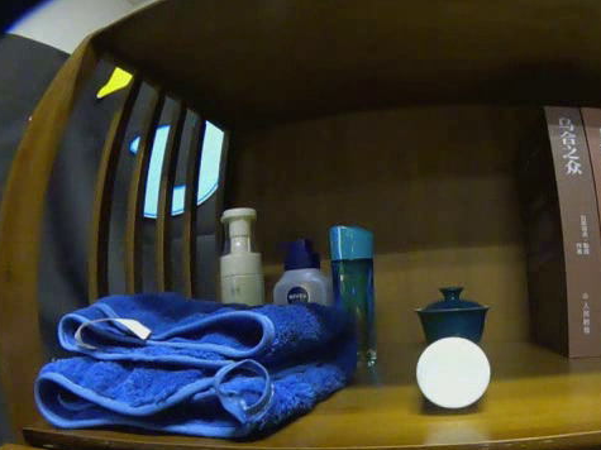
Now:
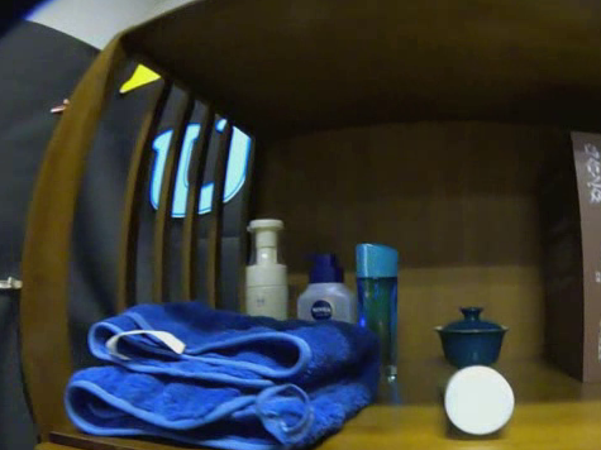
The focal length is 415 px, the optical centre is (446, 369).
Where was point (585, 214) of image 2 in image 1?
[562, 186]
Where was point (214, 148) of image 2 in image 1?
[186, 144]
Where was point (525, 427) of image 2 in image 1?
[506, 401]
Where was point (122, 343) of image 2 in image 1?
[87, 332]
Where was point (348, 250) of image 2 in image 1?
[322, 234]
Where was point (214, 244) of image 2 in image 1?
[188, 243]
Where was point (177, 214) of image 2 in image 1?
[149, 214]
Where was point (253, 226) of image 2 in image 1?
[226, 216]
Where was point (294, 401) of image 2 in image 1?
[257, 380]
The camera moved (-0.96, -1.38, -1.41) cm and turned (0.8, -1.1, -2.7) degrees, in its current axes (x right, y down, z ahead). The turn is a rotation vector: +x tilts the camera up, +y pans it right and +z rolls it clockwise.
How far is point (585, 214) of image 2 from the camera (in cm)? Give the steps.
Same point in image 1: (562, 186)
Lens distortion: too large to triangulate
Depth by eye ≈ 32.4 cm
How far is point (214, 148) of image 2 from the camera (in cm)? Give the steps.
Same point in image 1: (186, 144)
Lens distortion: too large to triangulate
Depth by eye ≈ 36.3 cm
